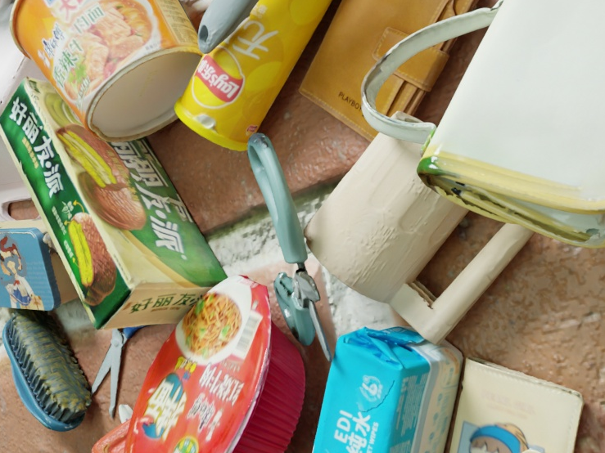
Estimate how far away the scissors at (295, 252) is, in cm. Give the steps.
Opposite edges: (255, 133), (310, 343)
True size parallel to the image plane ~ 15.4 cm
Size in pixels = sqrt((310 - 255)**2 + (343 - 133)**2) = 217 px
Focal length ~ 750 px
Depth = focal length * true size / size in pixels = 750 * 15.4 / 217 = 53.2 cm
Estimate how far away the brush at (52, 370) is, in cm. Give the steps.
Opposite edges: (16, 309), (73, 429)
True size parallel to the image plane ~ 13.8 cm
Size in pixels = sqrt((73 - 16)**2 + (429 - 309)**2) = 133 px
Depth = focal length * true size / size in pixels = 750 * 13.8 / 133 = 77.8 cm
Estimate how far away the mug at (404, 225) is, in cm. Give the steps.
Opposite edges: (339, 182), (484, 293)
True size parallel to the image plane ~ 12.2 cm
Size in pixels = sqrt((484 - 339)**2 + (293 - 182)**2) = 183 px
Depth = focal length * true size / size in pixels = 750 * 12.2 / 183 = 50.0 cm
